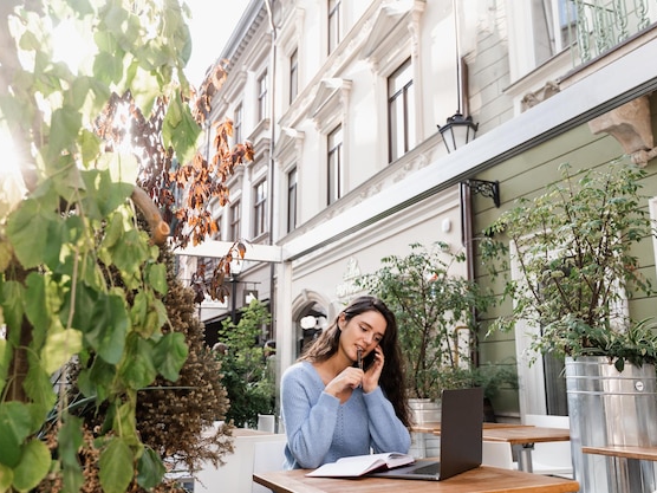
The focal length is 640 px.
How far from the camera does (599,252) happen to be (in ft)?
12.9

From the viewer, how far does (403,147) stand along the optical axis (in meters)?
9.58

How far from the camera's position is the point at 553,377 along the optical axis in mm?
6418

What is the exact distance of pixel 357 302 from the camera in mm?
3170

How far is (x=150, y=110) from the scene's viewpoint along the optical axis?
42.4 inches

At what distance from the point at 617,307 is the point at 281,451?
3613 millimetres

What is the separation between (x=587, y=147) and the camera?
602 cm

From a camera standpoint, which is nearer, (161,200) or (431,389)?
(161,200)

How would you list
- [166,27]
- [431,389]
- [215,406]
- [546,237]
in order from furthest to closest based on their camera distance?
[431,389], [546,237], [215,406], [166,27]

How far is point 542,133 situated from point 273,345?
9804 mm

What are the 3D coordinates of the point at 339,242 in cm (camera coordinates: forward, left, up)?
(1126, -20, 6)

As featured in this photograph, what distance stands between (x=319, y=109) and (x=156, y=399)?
35.9ft

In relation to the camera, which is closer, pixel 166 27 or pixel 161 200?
pixel 166 27

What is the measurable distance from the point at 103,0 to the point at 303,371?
205 centimetres

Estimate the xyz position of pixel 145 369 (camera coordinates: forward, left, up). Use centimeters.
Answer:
(87, 25, -17)

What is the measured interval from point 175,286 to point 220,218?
18075mm

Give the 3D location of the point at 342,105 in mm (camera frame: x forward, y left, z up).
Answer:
(11593, -246, 2555)

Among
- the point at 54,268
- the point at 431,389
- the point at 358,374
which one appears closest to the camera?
the point at 54,268

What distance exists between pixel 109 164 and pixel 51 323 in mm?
248

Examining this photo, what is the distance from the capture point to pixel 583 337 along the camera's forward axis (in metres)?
3.45

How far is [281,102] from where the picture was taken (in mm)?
15043

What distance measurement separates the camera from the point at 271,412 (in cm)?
770

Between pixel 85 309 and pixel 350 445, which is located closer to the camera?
pixel 85 309
